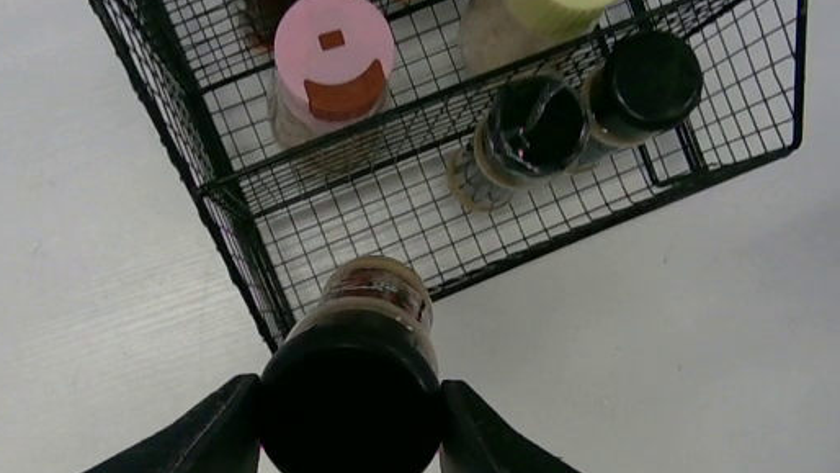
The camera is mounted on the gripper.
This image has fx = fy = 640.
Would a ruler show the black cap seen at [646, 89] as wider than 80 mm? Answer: Nope
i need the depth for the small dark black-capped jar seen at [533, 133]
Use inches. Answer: About 9.9 in from the camera.
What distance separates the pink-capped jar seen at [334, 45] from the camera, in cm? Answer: About 24.3 cm from the camera.
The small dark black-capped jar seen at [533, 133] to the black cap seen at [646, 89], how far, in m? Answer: approx 0.051 m
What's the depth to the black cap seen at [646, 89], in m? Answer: About 0.255 m.
